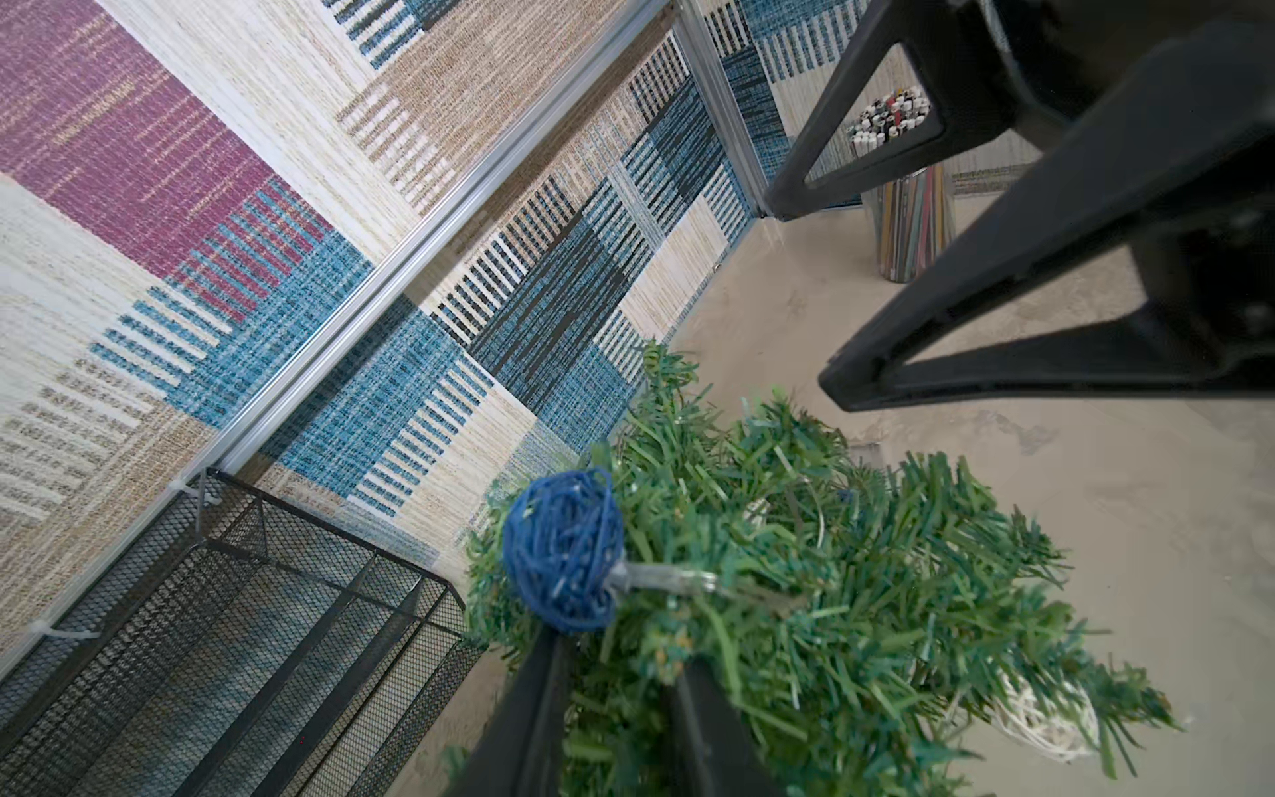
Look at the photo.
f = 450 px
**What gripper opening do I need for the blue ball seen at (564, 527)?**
approx. 2 centimetres

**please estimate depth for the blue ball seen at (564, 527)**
approx. 9 centimetres

